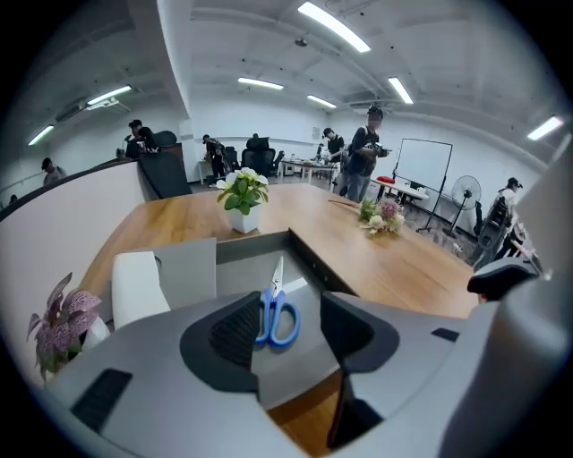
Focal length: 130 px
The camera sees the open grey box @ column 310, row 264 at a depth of 0.24 m.
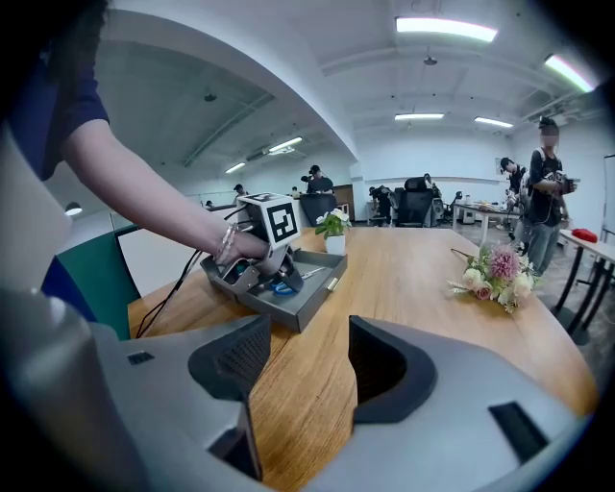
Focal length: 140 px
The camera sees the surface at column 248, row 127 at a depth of 3.19 m.
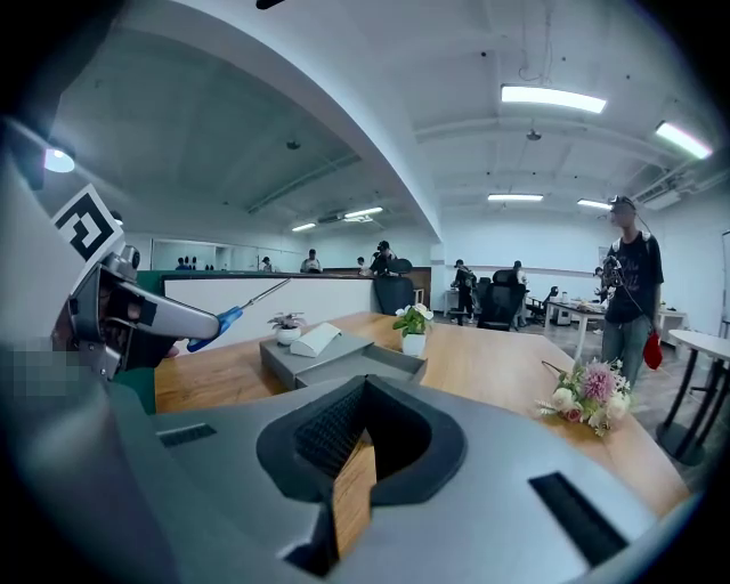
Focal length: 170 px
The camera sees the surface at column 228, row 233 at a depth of 4.52 m.
